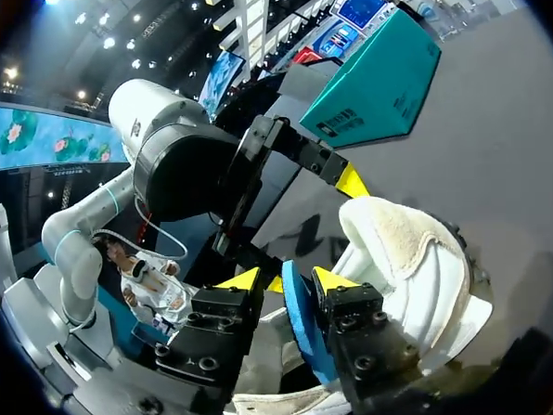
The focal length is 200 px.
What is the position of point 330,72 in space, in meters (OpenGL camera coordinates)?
(0.760, 1.936, -2.280)

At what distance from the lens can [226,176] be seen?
157mm

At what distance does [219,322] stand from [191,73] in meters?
6.717

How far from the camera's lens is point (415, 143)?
0.230m

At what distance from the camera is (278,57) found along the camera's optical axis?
545.1 cm

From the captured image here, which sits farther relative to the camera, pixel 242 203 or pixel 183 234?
pixel 183 234

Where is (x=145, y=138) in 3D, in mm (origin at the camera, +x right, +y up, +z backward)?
(-134, 67, -158)

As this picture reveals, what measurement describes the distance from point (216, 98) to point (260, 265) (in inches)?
259.97

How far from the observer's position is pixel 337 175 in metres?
0.128

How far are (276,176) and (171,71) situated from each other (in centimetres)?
513.4

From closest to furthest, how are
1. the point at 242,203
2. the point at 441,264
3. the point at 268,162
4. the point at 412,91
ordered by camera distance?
1. the point at 441,264
2. the point at 242,203
3. the point at 412,91
4. the point at 268,162

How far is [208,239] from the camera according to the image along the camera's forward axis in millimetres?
2596

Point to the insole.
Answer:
[301,332]

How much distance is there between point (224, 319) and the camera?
0.241ft

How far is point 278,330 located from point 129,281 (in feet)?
4.835

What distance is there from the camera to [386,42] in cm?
21.0

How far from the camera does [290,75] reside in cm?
60.7

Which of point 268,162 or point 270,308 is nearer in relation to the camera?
point 270,308
